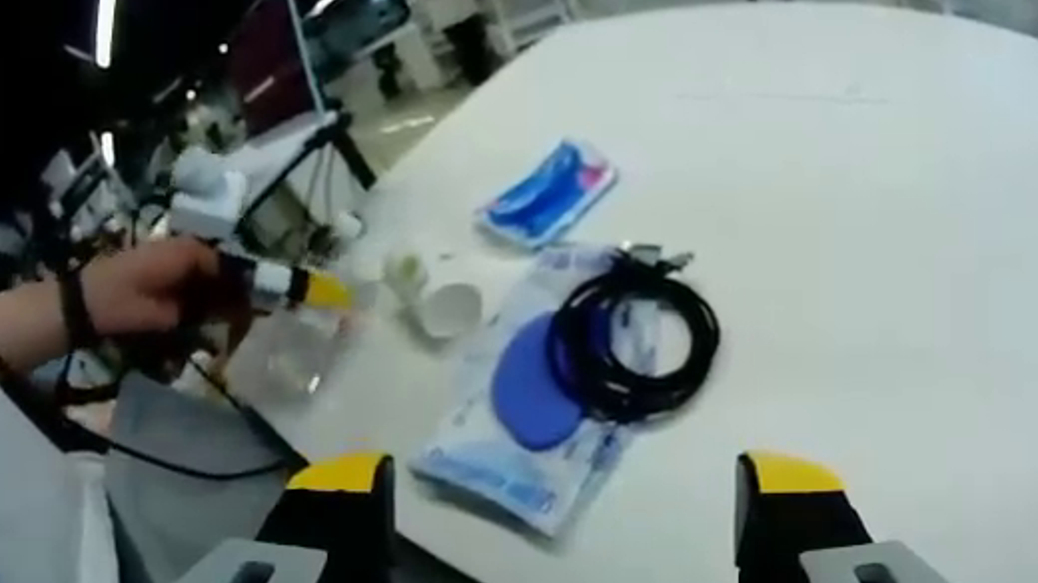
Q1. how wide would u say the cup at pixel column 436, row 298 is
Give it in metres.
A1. 0.054 metres

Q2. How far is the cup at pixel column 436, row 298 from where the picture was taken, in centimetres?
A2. It's roughly 31.3 centimetres from the lens.

